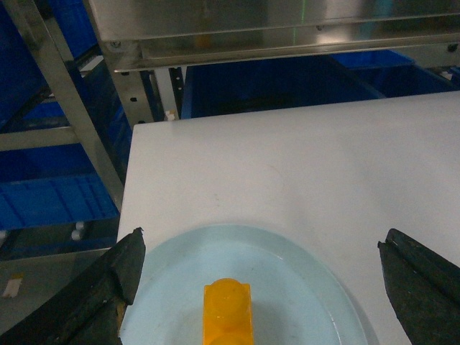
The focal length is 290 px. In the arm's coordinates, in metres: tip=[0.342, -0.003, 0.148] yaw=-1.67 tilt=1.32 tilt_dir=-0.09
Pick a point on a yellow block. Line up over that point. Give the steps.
Yellow block: pixel (226, 313)
Going straight down, the gripper lands at: (259, 334)
Gap right in the image ≈ -0.019 m
Gap up in the image ≈ 0.008 m
Image right, in the arm's axes = (cos(yaw), sin(yaw)) = (cos(-1.67), sin(-1.67)) = (-0.099, -0.995)
Image up, in the arm's axes = (-sin(yaw), cos(yaw)) = (0.995, -0.099)
Move = gap right × image right + gap up × image up = -0.019 × (-0.099, -0.995) + 0.008 × (0.995, -0.099) = (0.010, 0.018) m
Target = tip + move = (0.342, -0.003) + (0.010, 0.018) = (0.352, 0.015) m
Distance to move = √(0.010² + 0.018²) = 0.021 m
Lined up already (within 0.02 m)? 0.021 ≥ 0.02, so no
